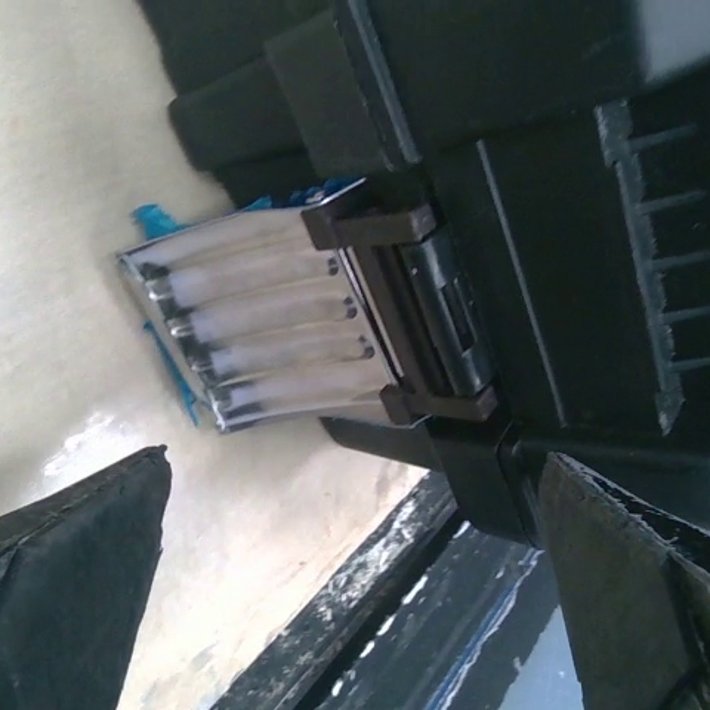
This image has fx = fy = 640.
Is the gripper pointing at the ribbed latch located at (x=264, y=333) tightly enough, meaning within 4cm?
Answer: Yes.
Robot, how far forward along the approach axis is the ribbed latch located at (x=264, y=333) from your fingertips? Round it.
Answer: It's 4cm.
